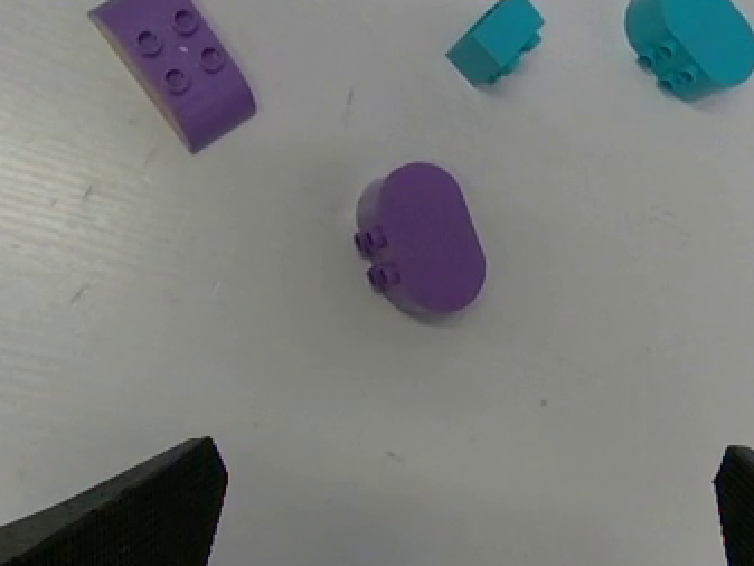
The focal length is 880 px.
Along the image's vertical axis, the purple curved brick @ column 421, row 247 is displaced from the teal rounded lego @ column 690, row 34 in this direction: down.
The horizontal direction the teal rounded lego @ column 690, row 34 must move in the image to reach the purple curved brick @ column 421, row 247 is left.
